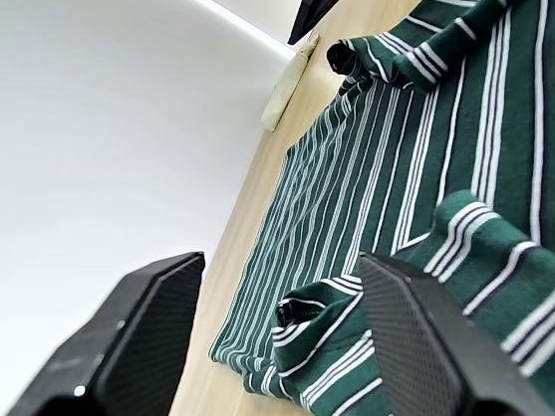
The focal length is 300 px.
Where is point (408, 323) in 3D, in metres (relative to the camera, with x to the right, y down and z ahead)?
(0.029, 0.025, 0.065)

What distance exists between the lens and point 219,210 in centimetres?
75.1

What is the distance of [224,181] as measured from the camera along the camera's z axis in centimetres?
77.5

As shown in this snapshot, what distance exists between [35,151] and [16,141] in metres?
0.037

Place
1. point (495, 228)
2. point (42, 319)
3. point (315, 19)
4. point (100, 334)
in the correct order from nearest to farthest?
point (100, 334) < point (495, 228) < point (315, 19) < point (42, 319)

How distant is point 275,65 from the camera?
927 mm

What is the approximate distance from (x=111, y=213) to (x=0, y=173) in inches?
8.09

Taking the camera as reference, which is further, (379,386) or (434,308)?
(379,386)

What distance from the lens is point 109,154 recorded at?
673mm

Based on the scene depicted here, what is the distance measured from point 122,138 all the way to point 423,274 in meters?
0.752

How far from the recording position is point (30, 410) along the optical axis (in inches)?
1.73

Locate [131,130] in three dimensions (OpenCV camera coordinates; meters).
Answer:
(-0.339, -0.178, 0.705)

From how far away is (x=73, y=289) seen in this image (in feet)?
1.897

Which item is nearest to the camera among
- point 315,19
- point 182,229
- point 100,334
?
point 100,334

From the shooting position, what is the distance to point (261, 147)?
2.494 ft

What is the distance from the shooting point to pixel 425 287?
6.8 cm

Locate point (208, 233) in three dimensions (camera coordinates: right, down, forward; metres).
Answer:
(-0.167, 0.062, 0.725)

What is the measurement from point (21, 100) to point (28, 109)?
25mm

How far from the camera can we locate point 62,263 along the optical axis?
58.3 cm

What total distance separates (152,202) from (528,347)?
0.710m

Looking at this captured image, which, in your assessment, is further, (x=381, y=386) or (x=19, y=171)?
(x=19, y=171)

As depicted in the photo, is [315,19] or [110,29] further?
[110,29]

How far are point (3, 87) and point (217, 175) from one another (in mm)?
466
